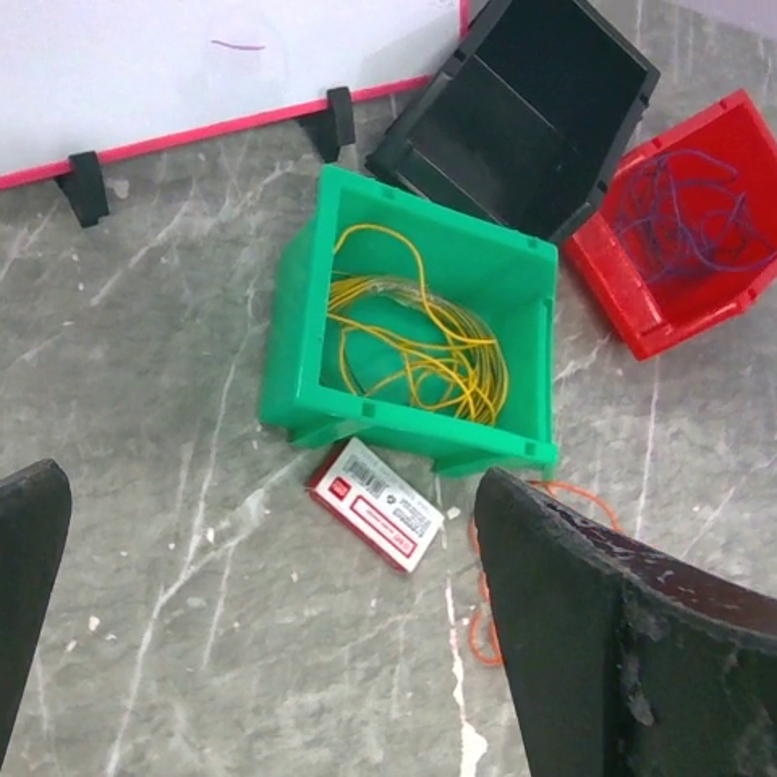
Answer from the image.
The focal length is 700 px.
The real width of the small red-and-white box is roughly 3.8 cm.
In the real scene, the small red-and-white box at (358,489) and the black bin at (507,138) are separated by 29.3 cm, point to point.
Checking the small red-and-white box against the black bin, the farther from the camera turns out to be the black bin.
